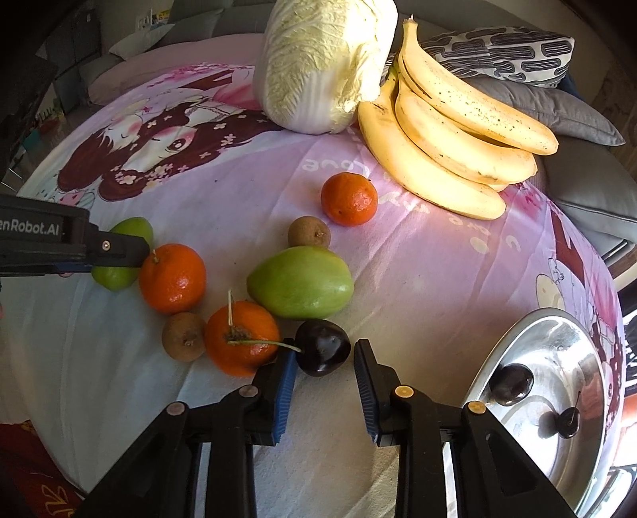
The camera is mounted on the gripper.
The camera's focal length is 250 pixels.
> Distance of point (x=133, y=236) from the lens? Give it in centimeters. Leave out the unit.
11.2
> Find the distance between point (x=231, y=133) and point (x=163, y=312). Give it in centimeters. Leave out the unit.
19.0
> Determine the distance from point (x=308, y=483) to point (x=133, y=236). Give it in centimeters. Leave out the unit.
16.8
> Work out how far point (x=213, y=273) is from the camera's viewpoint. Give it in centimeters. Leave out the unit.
13.7
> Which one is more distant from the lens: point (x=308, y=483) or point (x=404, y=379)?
point (x=404, y=379)
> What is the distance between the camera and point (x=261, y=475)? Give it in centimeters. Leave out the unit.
9.1
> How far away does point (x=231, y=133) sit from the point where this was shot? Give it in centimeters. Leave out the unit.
20.2
